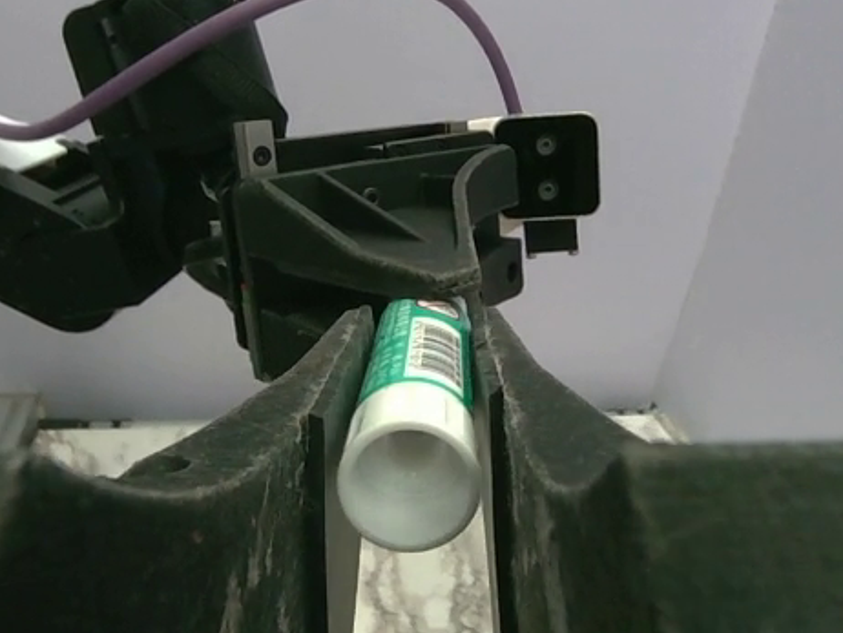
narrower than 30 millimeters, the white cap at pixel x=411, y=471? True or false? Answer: True
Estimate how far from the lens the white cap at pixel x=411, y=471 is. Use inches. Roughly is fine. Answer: I'd say 4 inches.
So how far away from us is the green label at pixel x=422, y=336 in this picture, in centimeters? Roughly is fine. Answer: It's 13 centimeters away.
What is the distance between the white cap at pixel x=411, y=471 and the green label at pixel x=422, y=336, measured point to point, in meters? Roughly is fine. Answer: It comes to 0.03 meters.
